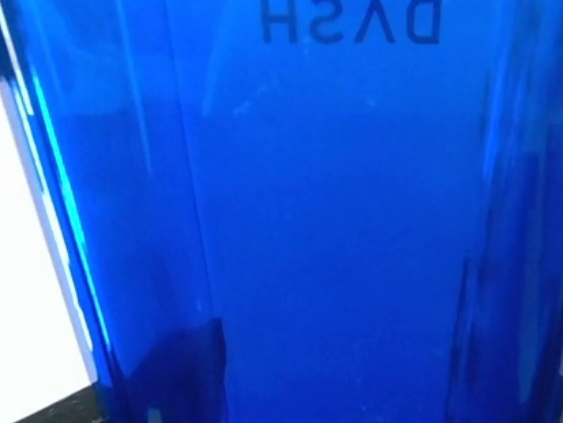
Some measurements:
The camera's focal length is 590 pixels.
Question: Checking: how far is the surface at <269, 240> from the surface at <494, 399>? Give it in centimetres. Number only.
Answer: 3.9

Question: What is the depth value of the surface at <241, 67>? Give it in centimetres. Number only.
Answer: 6.2

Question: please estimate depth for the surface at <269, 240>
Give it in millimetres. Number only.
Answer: 70

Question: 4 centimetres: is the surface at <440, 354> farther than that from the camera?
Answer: yes

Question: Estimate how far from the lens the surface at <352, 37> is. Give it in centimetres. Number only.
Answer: 6.0

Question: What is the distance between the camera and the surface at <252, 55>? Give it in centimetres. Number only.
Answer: 6.2

